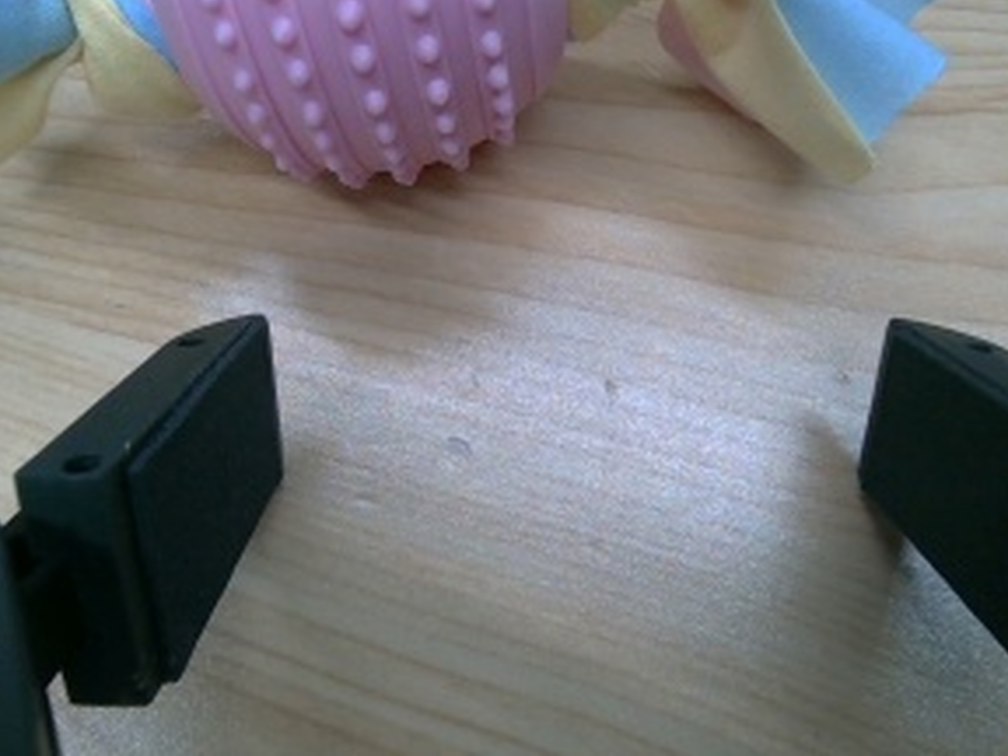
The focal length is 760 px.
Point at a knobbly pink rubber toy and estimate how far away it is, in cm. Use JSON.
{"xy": [369, 29], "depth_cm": 8.5}
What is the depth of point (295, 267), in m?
0.12
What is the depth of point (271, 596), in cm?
9.4
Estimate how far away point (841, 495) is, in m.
0.10
